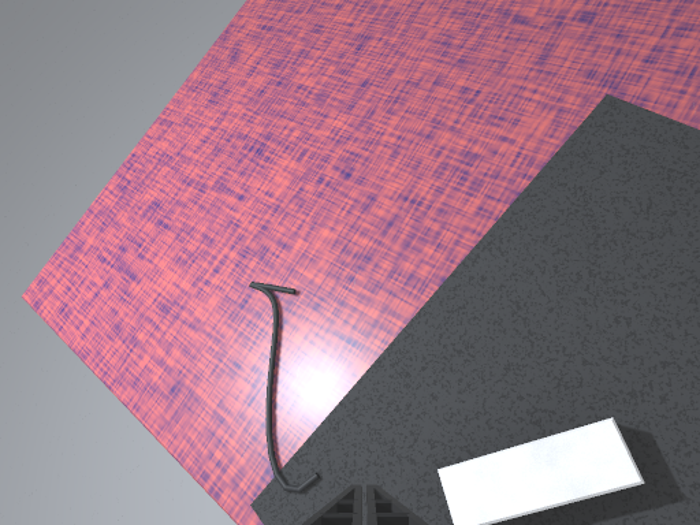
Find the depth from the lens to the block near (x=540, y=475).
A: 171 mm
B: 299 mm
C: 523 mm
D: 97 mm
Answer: B
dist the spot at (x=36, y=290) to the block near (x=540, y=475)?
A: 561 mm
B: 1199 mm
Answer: A
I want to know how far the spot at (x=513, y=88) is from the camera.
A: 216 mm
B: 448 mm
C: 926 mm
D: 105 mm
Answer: B
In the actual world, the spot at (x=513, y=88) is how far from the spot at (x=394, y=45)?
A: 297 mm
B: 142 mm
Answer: B
